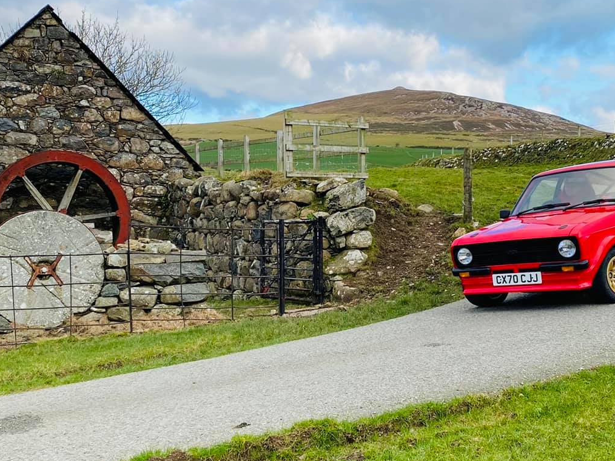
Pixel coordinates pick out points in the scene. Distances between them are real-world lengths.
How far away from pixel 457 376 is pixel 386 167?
23.8 meters

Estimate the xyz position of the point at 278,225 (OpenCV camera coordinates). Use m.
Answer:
(-0.51, -0.08, 13.94)

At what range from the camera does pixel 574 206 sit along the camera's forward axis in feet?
33.9

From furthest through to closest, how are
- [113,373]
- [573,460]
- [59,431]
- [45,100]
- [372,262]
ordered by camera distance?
[45,100], [372,262], [113,373], [59,431], [573,460]

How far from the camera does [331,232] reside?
15.0m

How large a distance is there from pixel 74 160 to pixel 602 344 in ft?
45.2

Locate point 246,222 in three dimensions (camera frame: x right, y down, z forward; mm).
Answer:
(-1301, -169, 16592)

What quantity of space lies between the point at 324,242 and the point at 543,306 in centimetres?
585

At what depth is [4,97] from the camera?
57.7ft

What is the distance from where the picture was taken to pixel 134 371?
29.8 ft

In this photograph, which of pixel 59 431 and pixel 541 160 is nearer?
pixel 59 431

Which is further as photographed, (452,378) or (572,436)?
(452,378)

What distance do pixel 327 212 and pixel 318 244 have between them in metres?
1.28

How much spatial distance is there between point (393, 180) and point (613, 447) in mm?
17781

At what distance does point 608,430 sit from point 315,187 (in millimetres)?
11543

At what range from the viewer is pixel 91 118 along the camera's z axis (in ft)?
60.3

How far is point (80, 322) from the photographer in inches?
619

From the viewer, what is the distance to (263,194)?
1636 centimetres

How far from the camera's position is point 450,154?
4046 centimetres

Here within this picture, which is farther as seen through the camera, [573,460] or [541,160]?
[541,160]

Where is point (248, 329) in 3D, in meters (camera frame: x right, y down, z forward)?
(-0.87, 1.48, 11.43)

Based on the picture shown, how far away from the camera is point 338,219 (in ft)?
49.2

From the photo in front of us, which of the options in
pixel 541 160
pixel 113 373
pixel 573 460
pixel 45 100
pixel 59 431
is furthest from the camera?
pixel 541 160
